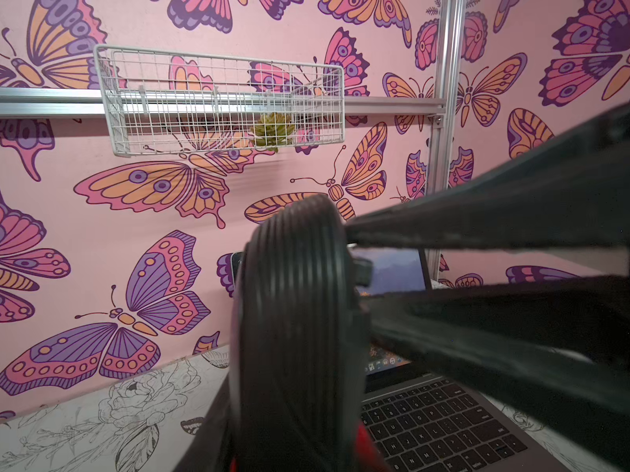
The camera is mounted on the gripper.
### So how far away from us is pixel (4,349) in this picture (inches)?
~12.9 in

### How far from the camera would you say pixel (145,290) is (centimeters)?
~41.9 cm

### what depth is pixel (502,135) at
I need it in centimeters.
~59.3 cm

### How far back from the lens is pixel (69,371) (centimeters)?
~37.6 cm

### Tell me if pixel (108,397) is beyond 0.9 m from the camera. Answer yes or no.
no

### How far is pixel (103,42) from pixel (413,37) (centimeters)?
~59.6 cm

